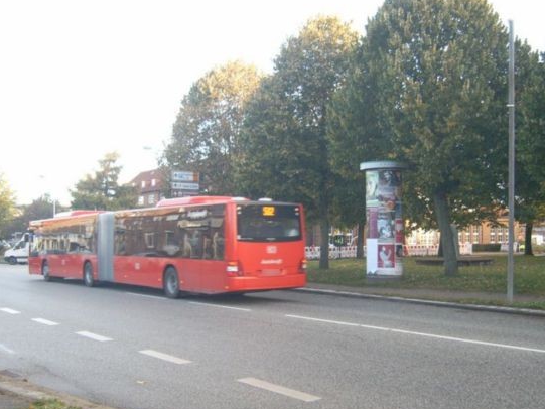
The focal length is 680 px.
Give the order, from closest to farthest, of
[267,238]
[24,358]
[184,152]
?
[24,358] → [267,238] → [184,152]

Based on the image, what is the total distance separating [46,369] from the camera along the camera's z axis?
9019 millimetres

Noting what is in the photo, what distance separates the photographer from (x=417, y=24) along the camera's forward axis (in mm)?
21406

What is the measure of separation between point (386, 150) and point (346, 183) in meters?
3.52

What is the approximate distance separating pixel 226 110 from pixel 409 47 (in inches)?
954

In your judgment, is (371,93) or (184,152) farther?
(184,152)

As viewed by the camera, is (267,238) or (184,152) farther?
(184,152)

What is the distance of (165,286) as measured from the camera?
19.6 meters

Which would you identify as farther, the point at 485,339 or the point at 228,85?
the point at 228,85

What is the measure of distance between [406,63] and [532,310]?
931cm

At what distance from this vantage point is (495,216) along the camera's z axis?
39.9 m

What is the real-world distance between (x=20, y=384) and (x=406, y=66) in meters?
16.4

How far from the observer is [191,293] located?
810 inches

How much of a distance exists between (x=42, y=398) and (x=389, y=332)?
6574mm

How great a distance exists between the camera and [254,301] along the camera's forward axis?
18.1 meters

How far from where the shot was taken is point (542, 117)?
17899 millimetres

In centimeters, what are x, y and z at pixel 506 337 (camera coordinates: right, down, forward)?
(386, 220, 1100)

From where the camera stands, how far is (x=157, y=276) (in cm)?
2008

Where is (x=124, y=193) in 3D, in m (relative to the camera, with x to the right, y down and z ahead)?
(-15.13, -1.07, 69.47)

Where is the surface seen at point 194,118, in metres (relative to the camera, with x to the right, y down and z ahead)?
(-5.02, -5.58, 44.13)

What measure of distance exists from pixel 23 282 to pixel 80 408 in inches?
893

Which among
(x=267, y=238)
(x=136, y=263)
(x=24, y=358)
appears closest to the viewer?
(x=24, y=358)

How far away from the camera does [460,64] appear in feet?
66.3
